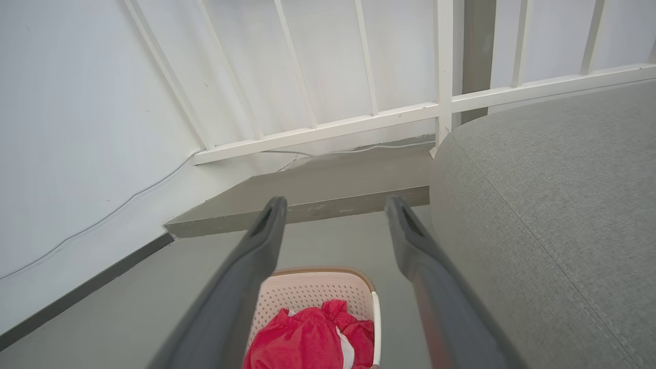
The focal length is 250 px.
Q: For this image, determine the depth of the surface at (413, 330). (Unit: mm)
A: 485
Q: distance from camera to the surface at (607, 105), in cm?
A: 33.9
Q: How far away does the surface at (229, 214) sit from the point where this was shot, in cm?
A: 86.8
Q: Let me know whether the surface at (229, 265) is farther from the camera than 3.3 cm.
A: yes
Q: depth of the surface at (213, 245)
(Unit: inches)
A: 34.2
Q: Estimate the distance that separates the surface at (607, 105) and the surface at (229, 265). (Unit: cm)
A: 52.1
